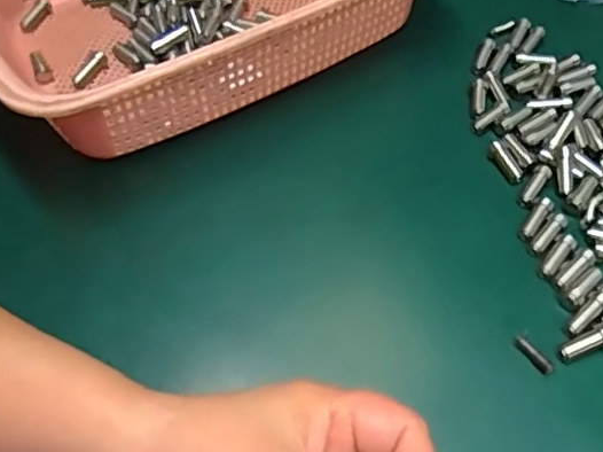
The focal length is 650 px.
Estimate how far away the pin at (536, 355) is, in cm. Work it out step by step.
Edge pixels: (515, 337), (552, 373)
Real size ~ 2.5 cm
Apparent size = sqrt((552 - 515)**2 + (373 - 337)**2) = 52 px
Depth = focal length * real size / apparent size = 650 * 2.5 / 52 = 31.2 cm
